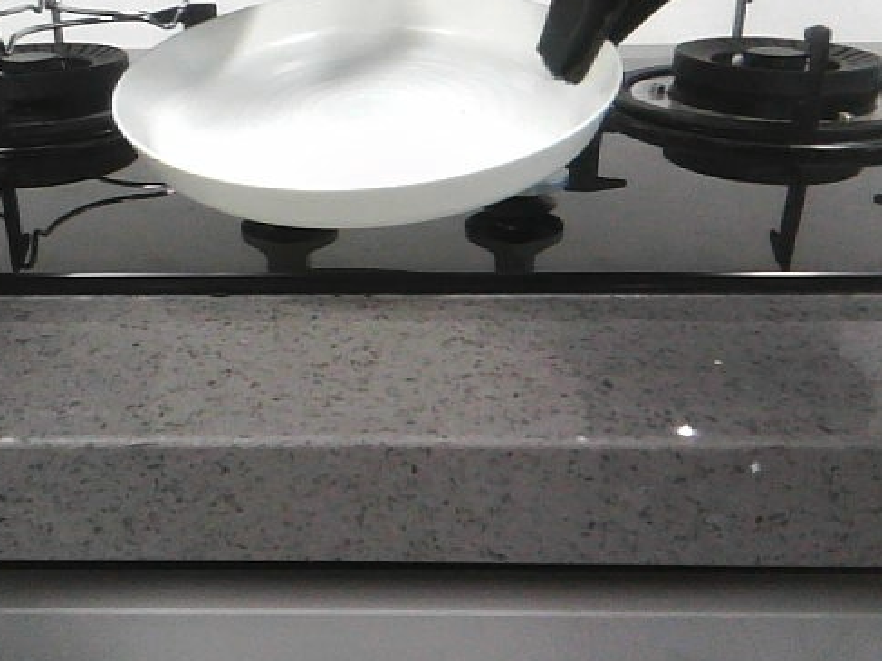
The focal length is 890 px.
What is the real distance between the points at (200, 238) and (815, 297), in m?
0.308
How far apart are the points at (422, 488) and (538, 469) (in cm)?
3.1
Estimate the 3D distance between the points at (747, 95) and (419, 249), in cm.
41.9
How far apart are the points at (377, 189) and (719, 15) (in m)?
0.630
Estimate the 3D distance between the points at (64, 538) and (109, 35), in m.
0.636
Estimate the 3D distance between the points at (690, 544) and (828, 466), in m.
0.041
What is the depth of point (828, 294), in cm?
30.7
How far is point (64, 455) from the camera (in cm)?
23.4
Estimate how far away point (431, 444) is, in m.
0.231
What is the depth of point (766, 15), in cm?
76.8
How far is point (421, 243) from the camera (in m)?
0.855
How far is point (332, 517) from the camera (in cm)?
24.0
